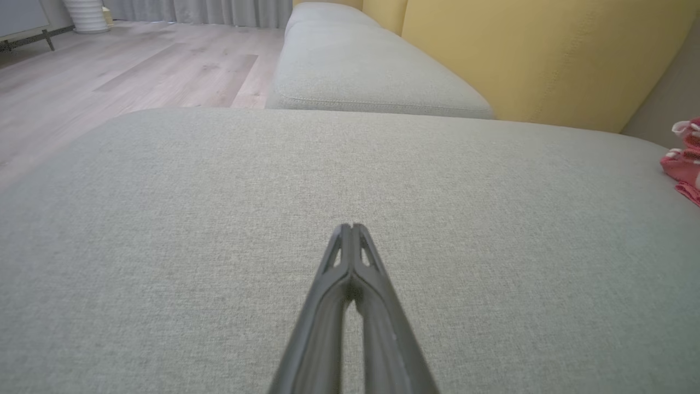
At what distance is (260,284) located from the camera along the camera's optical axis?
0.595ft

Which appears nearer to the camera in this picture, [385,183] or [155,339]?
[155,339]

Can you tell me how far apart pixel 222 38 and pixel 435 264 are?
121.46 inches

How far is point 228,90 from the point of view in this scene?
1471 mm

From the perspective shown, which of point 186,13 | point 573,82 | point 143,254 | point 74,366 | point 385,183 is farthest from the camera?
point 186,13

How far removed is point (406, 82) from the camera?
639mm

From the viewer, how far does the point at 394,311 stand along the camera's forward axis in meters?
0.07

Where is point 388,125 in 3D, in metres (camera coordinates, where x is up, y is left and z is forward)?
(0.123, -0.056, 0.390)

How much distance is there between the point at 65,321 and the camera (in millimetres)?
153

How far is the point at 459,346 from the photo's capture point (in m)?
0.17

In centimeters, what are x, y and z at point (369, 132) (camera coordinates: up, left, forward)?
(10.3, -2.8, 36.2)

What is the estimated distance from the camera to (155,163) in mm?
274

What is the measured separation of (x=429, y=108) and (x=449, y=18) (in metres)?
0.60

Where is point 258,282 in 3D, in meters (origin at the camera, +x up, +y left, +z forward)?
(-0.050, 0.062, 0.183)

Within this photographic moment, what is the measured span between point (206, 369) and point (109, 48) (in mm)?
2806

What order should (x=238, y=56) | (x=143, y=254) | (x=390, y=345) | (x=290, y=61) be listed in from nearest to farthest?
(x=390, y=345)
(x=143, y=254)
(x=290, y=61)
(x=238, y=56)

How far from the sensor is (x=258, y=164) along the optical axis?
28.1 centimetres

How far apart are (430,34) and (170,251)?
125.3cm

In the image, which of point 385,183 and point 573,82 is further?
point 573,82

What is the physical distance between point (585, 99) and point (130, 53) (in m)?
2.63

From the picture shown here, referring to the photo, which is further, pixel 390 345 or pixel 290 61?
pixel 290 61

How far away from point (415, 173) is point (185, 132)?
0.948 ft

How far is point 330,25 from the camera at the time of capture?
3.868 feet
